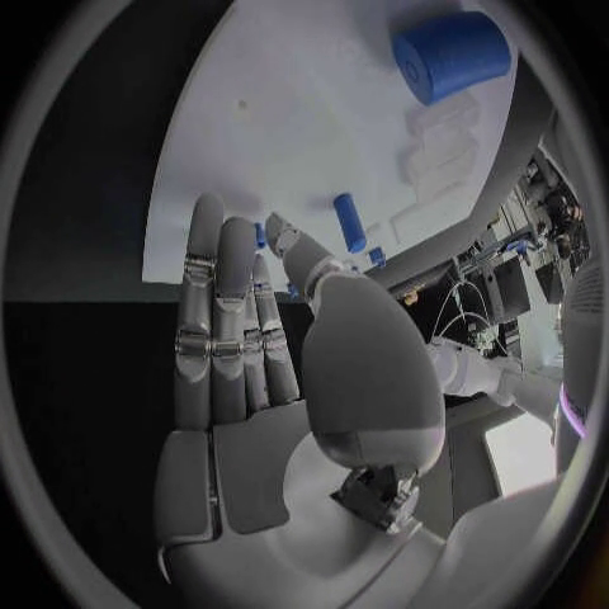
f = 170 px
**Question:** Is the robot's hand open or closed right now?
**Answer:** Open, with fingers extended

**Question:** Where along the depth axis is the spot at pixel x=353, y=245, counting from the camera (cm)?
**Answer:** 11.8 cm

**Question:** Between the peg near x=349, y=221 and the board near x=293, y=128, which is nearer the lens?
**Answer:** the board

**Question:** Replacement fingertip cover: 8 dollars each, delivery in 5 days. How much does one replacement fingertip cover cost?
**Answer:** One replacement fingertip cover costs 8 dollars.

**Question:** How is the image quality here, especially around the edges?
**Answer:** Slightly soft, with fisheye distortion and dark edges

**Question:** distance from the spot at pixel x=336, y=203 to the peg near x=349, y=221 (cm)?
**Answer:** 1.8 cm

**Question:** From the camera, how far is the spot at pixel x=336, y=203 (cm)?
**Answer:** 12.7 cm

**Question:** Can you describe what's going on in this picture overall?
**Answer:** A grey and white robotic hand with jointed fingers reaches toward a pale tabletop with several blue objects on it, including cylinders. A cluttered area with equipment and cables is visible off to the right. The view is framed by the round edge of a wide-angle lens.

